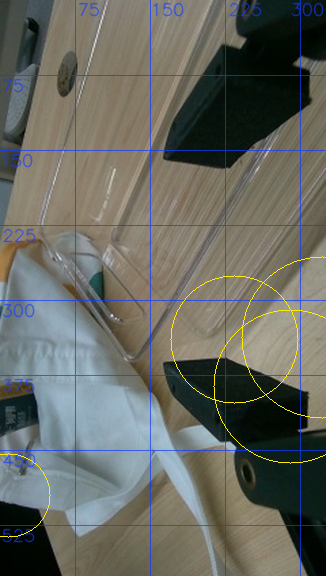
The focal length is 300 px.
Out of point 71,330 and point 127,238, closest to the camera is point 71,330.
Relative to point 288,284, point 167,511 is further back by 0.08 m.
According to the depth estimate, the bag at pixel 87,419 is 0.29 m from the camera.
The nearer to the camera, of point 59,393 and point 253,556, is point 253,556.
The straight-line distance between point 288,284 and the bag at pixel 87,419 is 0.23 m.
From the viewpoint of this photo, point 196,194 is 0.23 m away.
